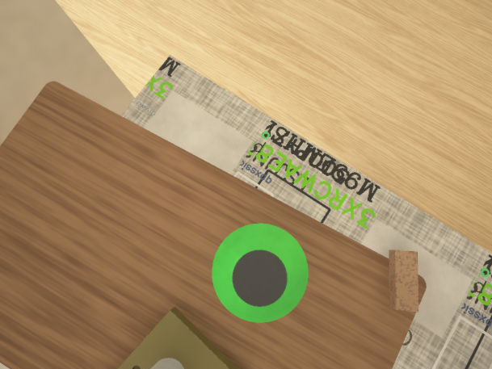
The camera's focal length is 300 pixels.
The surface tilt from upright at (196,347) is 90 deg.
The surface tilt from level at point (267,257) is 0 deg.
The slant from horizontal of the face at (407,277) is 0 deg.
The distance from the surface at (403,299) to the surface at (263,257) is 0.218 m.
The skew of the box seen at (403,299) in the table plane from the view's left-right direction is 85 deg.
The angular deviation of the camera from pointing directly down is 13 deg.
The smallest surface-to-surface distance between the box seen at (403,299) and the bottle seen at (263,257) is 0.107 m.
